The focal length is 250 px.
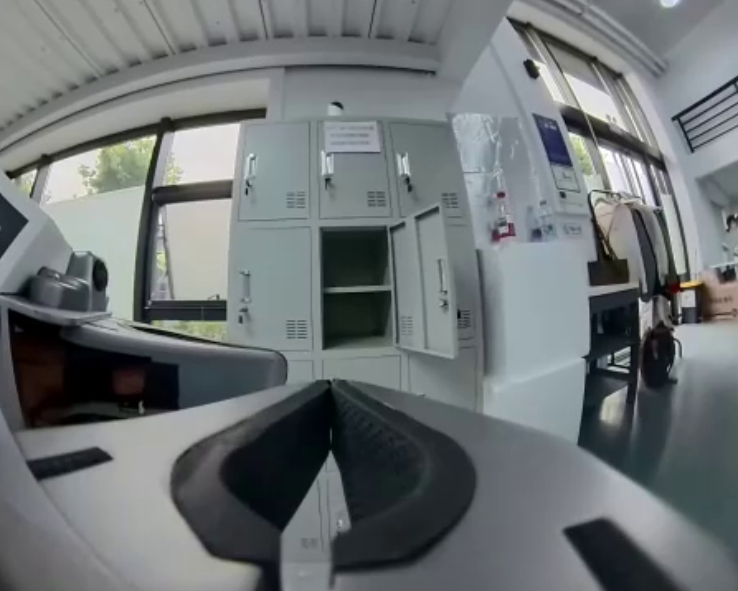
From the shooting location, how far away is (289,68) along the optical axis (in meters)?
1.234

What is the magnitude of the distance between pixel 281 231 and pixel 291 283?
0.182 metres

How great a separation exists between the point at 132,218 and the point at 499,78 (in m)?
3.203

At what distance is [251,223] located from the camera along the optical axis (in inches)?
30.45

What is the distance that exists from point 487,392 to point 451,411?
968mm

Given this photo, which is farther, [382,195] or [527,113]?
[527,113]

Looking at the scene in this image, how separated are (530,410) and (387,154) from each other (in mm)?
1129

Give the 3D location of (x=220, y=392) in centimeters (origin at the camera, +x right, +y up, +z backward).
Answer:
(-6.2, -4.4, -9.4)

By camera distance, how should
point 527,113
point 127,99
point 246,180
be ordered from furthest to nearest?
point 527,113 → point 127,99 → point 246,180

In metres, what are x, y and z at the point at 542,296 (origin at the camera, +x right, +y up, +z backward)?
(0.668, -0.019, -0.889)

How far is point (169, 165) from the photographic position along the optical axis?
1.356 meters

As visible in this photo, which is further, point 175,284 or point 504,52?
point 504,52

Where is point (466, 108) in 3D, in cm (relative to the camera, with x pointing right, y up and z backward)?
(74.9, 130.4, -145.7)

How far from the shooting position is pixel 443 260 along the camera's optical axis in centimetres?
66.9

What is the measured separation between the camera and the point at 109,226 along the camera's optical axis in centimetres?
127.9

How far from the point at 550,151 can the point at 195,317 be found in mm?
2845

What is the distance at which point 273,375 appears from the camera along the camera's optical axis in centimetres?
11.5

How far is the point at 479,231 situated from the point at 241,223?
0.918m

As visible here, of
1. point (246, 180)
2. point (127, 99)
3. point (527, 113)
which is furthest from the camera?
point (527, 113)

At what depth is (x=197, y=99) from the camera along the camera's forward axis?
120.4cm

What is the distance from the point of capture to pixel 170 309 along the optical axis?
1308 millimetres

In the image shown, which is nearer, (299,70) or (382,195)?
(382,195)

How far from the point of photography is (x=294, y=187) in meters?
0.803
